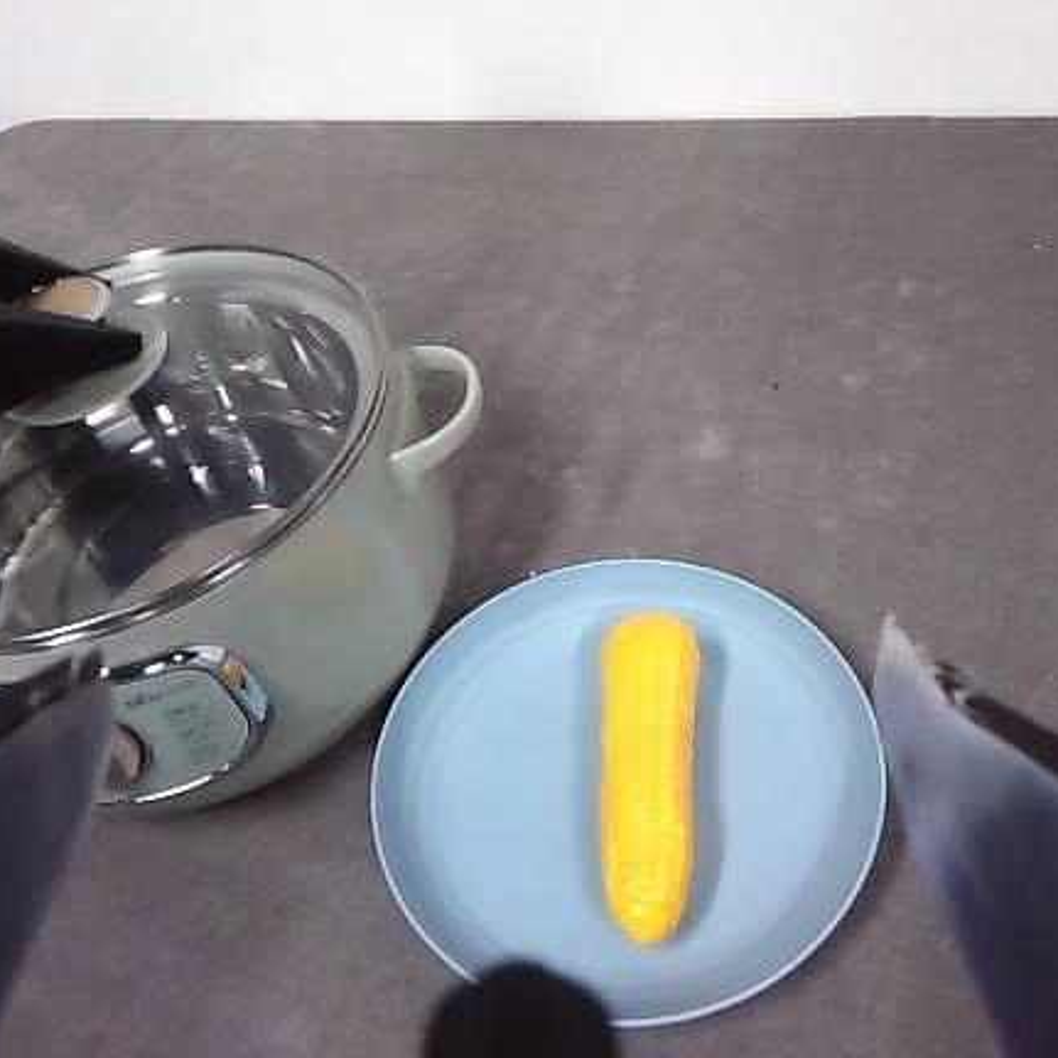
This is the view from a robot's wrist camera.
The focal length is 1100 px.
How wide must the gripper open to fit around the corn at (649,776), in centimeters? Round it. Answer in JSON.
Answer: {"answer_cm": 3}
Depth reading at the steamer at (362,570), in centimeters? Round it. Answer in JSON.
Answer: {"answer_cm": 44}
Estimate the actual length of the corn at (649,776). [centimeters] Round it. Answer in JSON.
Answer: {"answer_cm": 13}
